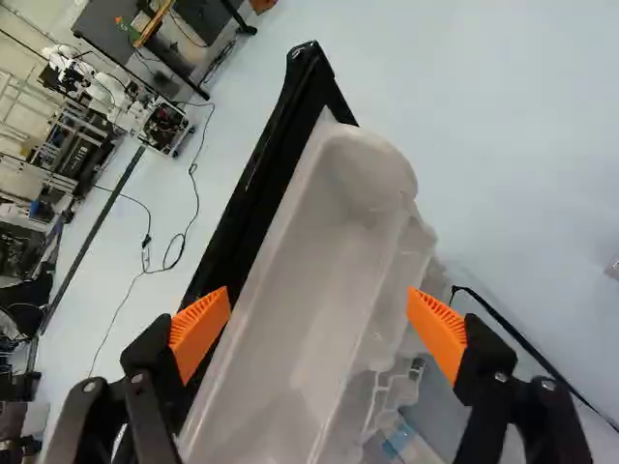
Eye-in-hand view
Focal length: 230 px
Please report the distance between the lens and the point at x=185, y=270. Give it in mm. 1692 millimeters
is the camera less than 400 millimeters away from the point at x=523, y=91 Nope
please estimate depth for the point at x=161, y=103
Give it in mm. 2265 millimeters
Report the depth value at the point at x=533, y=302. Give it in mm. 660 millimeters
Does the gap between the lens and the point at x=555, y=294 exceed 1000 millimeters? Nope
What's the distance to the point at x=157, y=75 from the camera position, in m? 2.591 meters
